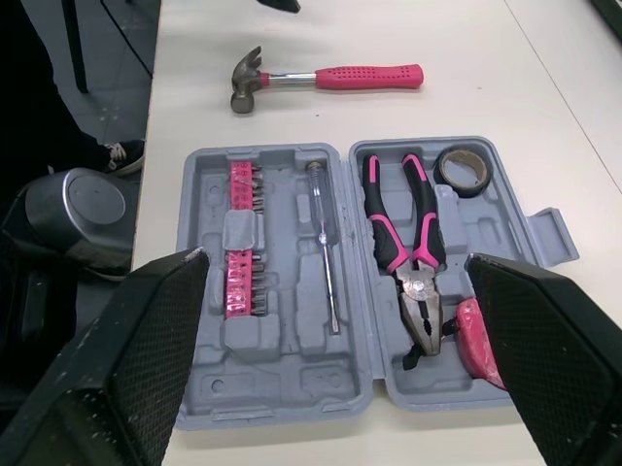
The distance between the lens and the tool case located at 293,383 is 23 centimeters.
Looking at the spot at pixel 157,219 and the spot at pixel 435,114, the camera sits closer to the spot at pixel 157,219.
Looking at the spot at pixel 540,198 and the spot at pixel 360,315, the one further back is the spot at pixel 540,198.
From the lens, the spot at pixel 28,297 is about 28 centimeters away.
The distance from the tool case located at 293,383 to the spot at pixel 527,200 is 23 centimeters.
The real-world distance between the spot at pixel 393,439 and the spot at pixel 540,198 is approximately 22 centimeters.
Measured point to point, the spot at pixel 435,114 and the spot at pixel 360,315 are 21 centimeters apart.
